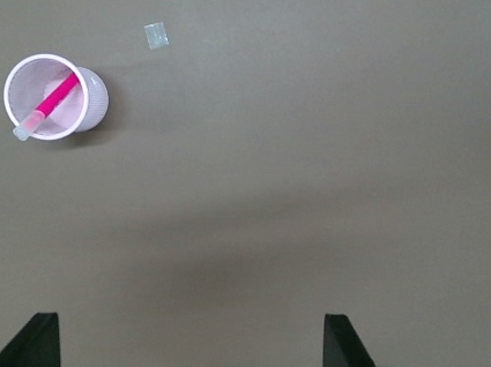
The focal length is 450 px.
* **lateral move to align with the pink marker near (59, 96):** 17 cm left
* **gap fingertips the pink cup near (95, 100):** 38 cm
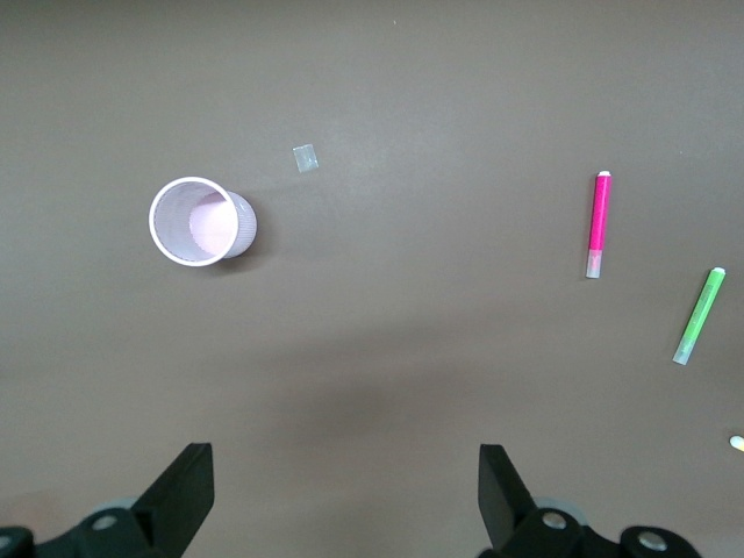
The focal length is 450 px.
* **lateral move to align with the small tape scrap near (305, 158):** 7 cm left
